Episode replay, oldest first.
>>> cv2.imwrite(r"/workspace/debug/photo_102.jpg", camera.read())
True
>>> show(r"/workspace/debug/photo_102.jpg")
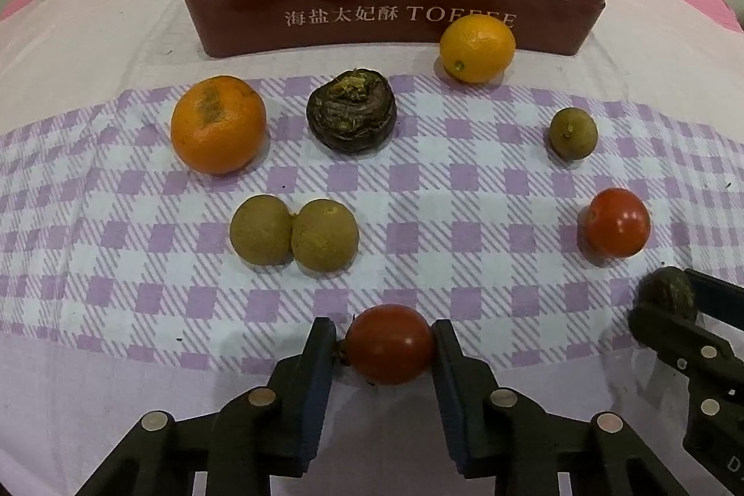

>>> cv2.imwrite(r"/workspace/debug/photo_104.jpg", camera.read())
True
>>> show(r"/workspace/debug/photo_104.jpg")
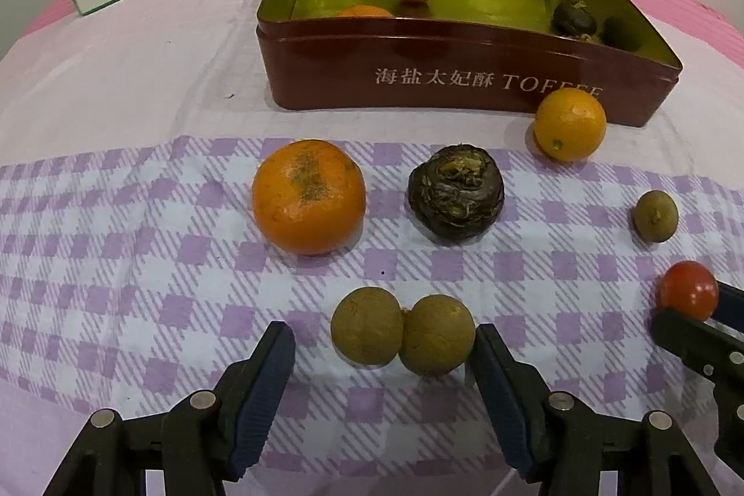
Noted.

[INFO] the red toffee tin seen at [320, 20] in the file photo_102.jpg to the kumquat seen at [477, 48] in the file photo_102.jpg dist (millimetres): 79
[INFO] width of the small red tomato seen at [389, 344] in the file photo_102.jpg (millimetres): 27
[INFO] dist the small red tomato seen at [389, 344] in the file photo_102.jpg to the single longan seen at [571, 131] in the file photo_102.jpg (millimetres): 121
